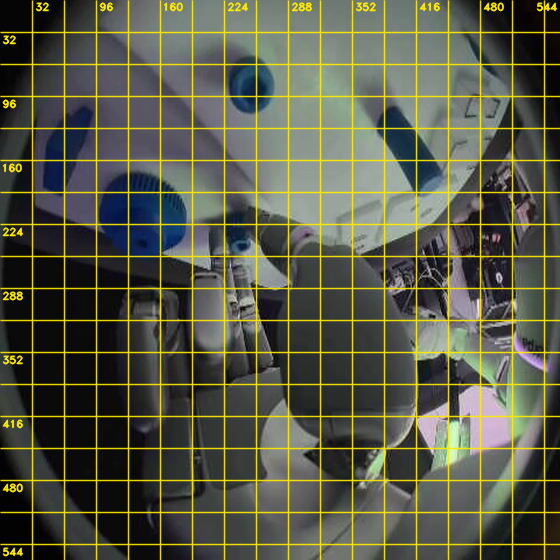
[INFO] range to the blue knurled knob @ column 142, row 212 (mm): 68
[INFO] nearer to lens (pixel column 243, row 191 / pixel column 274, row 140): pixel column 274, row 140
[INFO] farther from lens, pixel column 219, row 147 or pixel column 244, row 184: pixel column 244, row 184
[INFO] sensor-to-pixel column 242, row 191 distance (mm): 99
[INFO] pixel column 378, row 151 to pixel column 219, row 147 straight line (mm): 97
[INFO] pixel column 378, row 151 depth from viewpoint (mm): 77
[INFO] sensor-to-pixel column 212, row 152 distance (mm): 69
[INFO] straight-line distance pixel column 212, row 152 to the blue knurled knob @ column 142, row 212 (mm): 49
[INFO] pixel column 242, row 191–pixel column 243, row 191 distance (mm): 1
